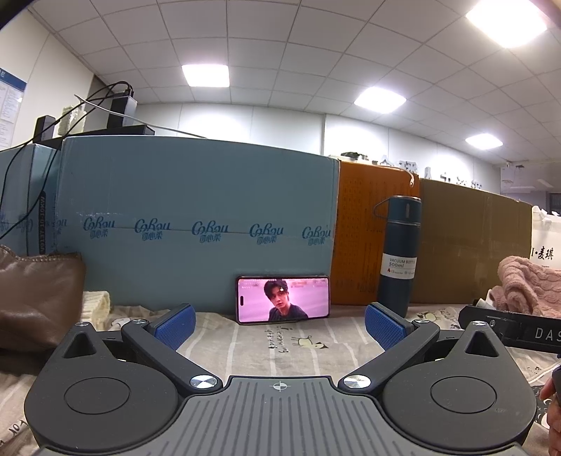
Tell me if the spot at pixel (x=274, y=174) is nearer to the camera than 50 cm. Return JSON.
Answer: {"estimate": true}
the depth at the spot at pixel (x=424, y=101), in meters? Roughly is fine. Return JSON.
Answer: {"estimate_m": 2.81}
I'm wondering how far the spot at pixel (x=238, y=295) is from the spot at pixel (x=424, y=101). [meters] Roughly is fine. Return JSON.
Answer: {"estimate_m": 3.72}
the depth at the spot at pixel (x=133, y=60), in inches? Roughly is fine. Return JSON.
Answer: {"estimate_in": 87}
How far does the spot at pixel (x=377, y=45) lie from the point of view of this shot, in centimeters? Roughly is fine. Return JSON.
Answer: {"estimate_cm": 188}
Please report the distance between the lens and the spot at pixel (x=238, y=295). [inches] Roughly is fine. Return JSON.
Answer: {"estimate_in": 15}
